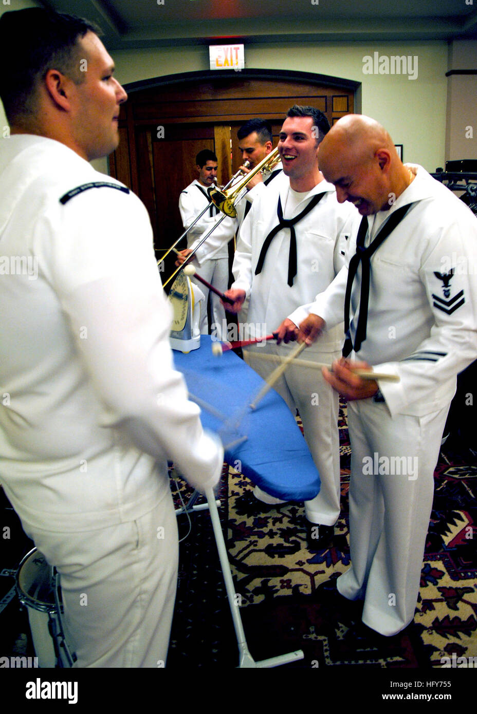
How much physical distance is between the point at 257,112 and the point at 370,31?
4.53ft

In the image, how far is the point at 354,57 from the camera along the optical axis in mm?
5453

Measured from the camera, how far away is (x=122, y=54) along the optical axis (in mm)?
5410

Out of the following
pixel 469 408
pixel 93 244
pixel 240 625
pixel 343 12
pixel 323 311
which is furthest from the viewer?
pixel 343 12

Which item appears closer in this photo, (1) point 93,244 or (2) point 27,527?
(1) point 93,244

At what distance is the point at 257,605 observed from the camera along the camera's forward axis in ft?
6.67

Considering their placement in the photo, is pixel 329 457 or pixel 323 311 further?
pixel 329 457

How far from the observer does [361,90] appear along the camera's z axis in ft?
18.2

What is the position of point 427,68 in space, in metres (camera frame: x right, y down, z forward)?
(2.08, -3.18, 5.53)

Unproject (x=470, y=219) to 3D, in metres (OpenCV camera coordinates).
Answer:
(0.69, -0.41, 1.51)

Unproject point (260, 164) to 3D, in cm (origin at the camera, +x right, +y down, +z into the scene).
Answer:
(13, -113, 293)

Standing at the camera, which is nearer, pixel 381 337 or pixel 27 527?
pixel 27 527

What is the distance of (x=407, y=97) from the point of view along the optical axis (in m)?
5.59

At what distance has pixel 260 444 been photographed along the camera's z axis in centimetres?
147

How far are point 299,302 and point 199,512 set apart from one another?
123 cm

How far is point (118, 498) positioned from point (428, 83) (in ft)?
20.1

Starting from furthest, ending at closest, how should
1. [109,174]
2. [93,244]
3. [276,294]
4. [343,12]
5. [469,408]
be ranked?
[109,174] → [343,12] → [469,408] → [276,294] → [93,244]

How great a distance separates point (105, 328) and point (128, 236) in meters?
0.15

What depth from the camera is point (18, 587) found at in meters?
1.41

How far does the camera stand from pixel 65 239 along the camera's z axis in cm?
76

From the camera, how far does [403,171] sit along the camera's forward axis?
158 cm

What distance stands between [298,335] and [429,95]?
4869 millimetres

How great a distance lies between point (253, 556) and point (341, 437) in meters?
1.47
